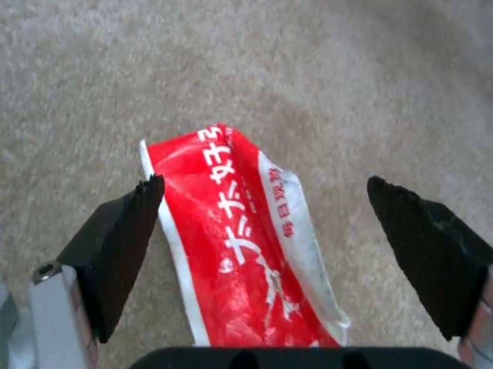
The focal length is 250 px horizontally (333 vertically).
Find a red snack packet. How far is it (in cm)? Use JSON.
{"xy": [235, 217], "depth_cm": 17.2}
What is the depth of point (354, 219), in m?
0.24
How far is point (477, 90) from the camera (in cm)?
41.2
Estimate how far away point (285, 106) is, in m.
0.24
